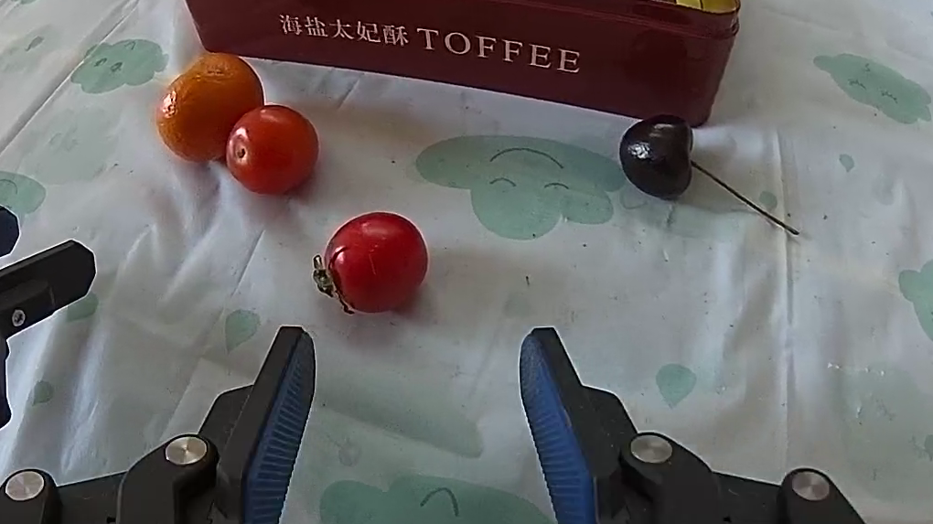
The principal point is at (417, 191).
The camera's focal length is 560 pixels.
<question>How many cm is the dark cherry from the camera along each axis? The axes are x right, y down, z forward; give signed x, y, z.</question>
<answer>7.7, -1.4, 16.9</answer>
